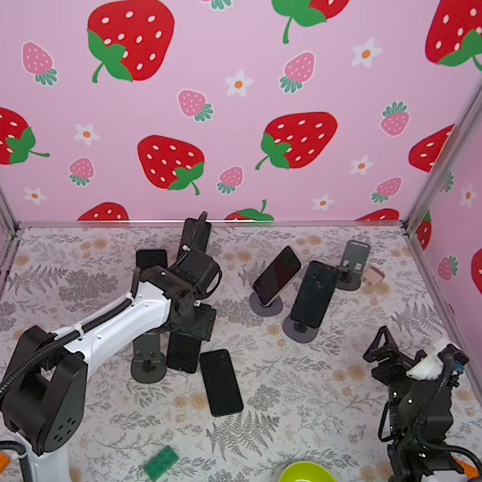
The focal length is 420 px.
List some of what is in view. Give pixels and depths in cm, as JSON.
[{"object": "black phone on right stand", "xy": [315, 291], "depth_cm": 93.8}, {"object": "grey centre phone stand", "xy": [264, 311], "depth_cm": 103.9}, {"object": "green lego brick", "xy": [155, 469], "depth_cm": 80.8}, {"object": "grey round right phone stand", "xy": [304, 334], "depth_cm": 100.3}, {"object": "black phone tilted centre", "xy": [285, 262], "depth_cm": 97.2}]
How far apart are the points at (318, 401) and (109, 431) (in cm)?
44.7
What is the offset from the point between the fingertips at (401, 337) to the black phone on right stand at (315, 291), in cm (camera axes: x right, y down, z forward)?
-13.4, -8.3, 11.1
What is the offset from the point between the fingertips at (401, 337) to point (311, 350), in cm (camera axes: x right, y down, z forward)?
-13.1, 5.7, 15.3
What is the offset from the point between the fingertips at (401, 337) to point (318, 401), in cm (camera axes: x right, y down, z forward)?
-13.9, 15.0, 7.5
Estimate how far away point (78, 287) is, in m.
1.098
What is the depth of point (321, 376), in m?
0.936
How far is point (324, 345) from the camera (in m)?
0.986
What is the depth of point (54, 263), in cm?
114.6
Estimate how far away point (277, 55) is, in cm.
90.5
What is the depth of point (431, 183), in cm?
114.5
